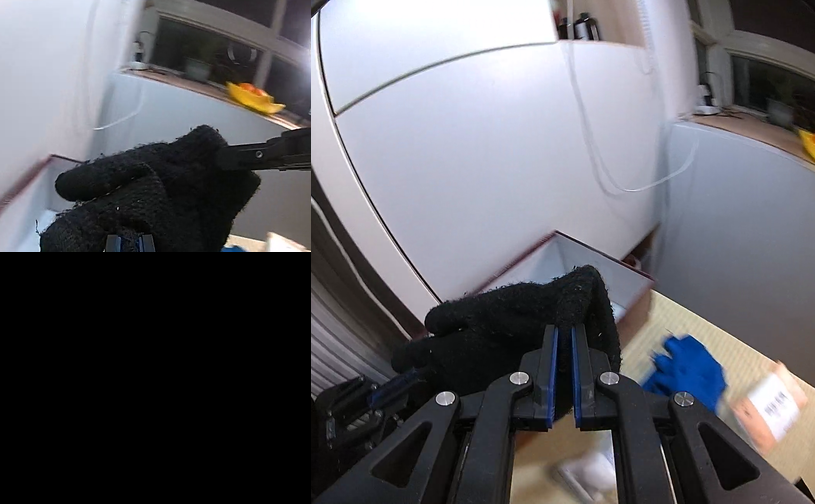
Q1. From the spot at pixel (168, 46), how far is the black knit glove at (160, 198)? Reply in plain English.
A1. 1397 mm

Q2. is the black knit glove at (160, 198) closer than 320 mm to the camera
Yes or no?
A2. Yes.

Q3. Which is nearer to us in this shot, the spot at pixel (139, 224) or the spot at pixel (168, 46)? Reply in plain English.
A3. The closer one is the spot at pixel (139, 224).

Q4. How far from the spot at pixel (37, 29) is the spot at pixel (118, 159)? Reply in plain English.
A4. Close to 180 mm.

